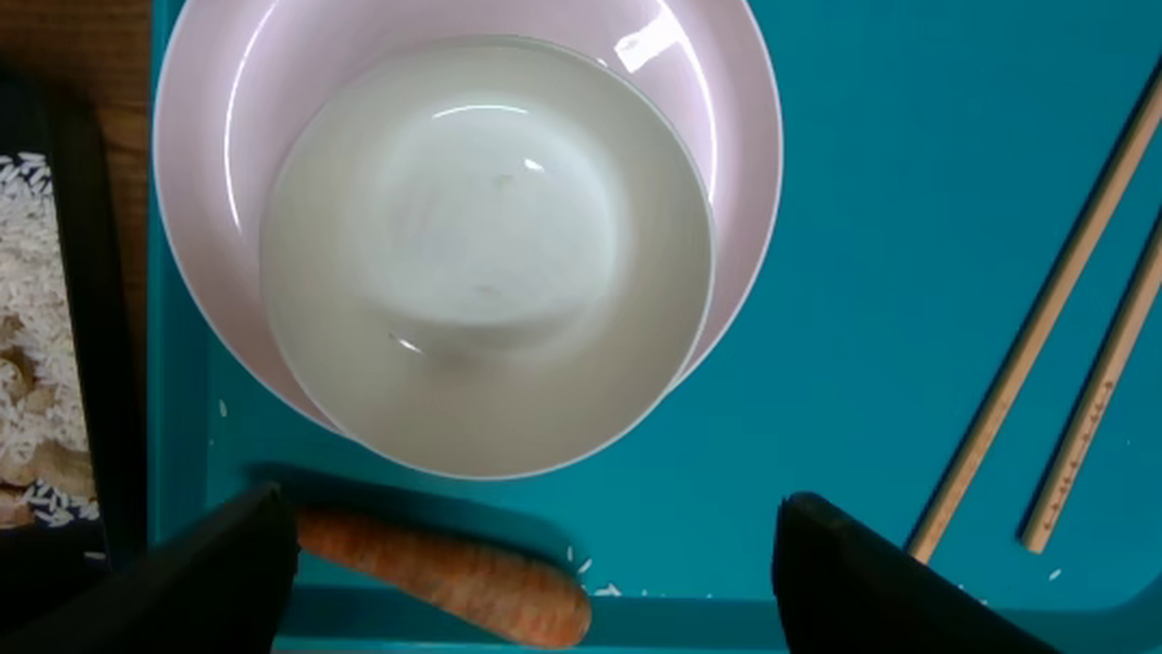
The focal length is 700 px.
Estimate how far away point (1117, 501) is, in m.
0.28
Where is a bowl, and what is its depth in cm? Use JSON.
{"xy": [484, 240], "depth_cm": 23.2}
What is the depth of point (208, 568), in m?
0.07
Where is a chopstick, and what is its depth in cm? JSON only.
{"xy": [1109, 193], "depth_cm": 25.4}
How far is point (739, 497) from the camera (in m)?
0.26
